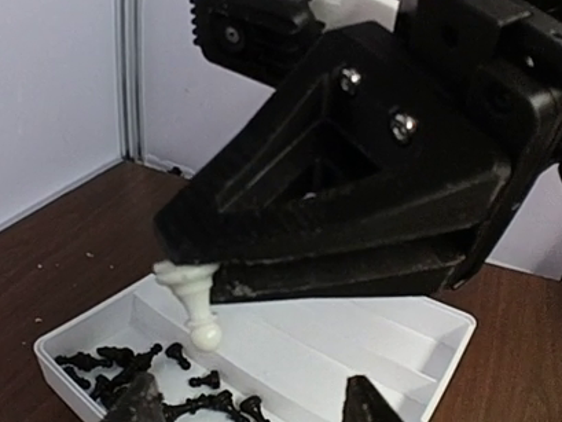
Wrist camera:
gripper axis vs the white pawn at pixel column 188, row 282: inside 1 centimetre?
no

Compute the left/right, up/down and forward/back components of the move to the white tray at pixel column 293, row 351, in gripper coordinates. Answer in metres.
right: 0.036 metres, down: 0.224 metres and forward: 0.215 metres

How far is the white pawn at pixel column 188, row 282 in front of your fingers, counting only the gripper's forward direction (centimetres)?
1.7 centimetres

